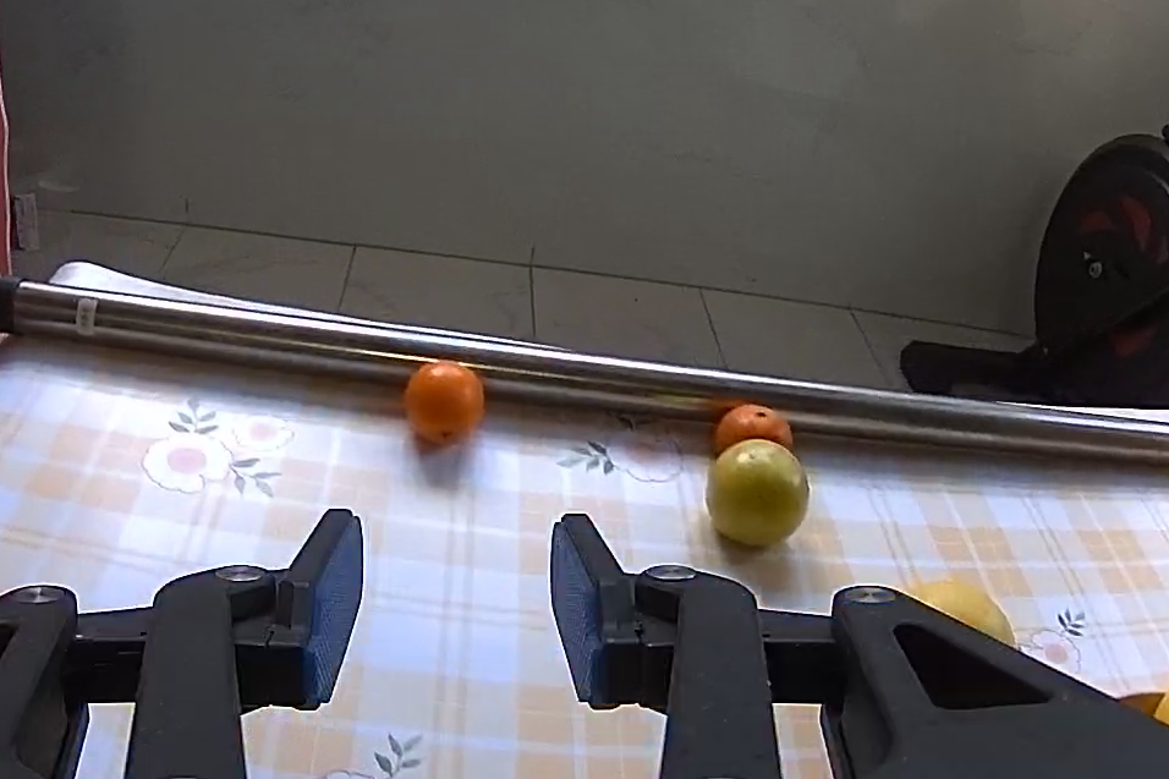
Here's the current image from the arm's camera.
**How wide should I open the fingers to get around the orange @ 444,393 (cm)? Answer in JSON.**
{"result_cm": 3.7}

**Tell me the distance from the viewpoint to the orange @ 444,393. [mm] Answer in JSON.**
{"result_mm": 411}

